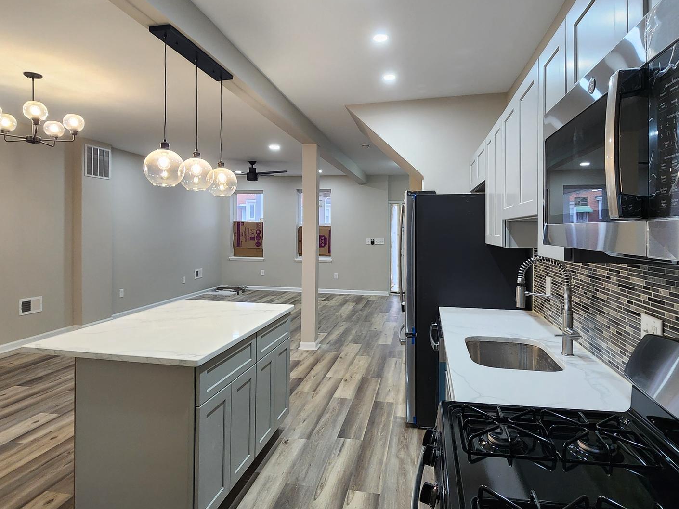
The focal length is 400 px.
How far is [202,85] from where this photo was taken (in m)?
3.35

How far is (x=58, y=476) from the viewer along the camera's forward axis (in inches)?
95.2

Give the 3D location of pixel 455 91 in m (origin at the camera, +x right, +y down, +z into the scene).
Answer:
(1.07, -1.51, 3.57)

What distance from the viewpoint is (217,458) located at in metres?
1.99

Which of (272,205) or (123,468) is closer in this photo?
(123,468)

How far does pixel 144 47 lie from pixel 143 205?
463 cm

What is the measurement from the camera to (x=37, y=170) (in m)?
4.88

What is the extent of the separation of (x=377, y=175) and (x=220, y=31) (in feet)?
20.4

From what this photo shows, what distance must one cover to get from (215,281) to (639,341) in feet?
28.6

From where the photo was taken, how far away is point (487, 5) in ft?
7.01

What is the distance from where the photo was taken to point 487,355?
2.13 meters

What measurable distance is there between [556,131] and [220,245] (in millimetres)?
8835

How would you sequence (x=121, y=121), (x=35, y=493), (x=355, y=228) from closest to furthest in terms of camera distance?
(x=35, y=493), (x=121, y=121), (x=355, y=228)

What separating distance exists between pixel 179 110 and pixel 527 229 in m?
3.59

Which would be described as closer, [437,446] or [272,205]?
[437,446]

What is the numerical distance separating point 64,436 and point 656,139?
356 cm

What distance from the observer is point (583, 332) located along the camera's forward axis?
1842mm

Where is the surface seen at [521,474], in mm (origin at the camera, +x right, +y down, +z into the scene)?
(406, 482, 925)

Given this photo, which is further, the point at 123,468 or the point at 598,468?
the point at 123,468

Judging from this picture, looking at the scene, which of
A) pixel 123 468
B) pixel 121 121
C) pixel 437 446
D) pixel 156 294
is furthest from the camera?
pixel 156 294

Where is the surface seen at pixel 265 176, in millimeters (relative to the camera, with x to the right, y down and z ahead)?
(-1661, -1779, 8973)

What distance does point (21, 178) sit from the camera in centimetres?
472

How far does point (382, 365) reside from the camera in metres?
4.30
